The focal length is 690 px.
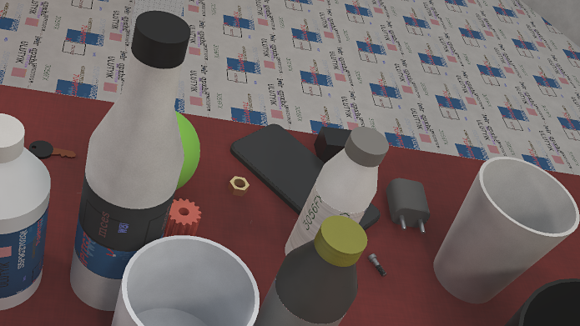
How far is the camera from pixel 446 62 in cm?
250.6

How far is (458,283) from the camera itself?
609 millimetres

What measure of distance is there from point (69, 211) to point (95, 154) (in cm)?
16.1

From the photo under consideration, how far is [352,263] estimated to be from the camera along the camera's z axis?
423mm

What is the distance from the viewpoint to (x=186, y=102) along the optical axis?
6.271ft

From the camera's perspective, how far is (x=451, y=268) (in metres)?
0.61

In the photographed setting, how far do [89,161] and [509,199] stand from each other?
37.8cm

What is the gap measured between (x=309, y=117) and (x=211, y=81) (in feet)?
0.99

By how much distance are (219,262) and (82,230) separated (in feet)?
0.31

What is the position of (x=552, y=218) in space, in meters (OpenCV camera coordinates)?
(0.222, 0.048, 0.598)

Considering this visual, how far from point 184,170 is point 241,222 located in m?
0.08

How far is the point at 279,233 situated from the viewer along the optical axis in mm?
610

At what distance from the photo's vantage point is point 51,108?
2.078 feet

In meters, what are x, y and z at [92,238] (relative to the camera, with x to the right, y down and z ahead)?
(-0.131, 0.050, 0.454)

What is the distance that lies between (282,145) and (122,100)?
300 mm

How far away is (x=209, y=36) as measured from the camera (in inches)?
85.65

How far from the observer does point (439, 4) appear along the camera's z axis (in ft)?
9.27

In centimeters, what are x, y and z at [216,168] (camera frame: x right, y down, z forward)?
(-6.9, 0.5, 64.4)
